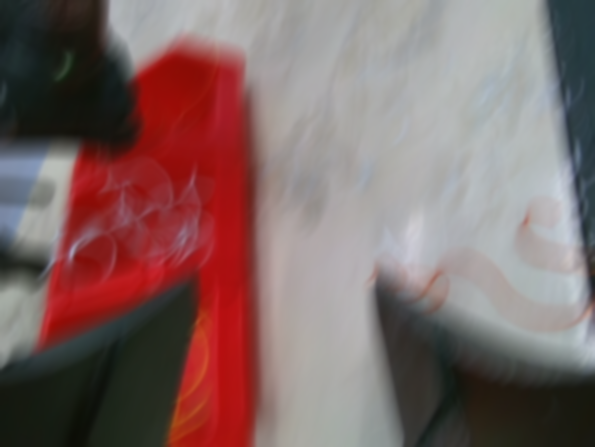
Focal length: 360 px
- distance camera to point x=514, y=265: 229 mm.
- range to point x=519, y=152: 251 mm.
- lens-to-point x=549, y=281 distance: 217 mm.
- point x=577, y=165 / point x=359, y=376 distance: 200 mm.
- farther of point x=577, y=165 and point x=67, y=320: Point x=67, y=320.
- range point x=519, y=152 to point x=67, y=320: 385 mm.
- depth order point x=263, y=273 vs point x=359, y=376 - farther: Point x=263, y=273.
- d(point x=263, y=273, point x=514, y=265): 190 mm.
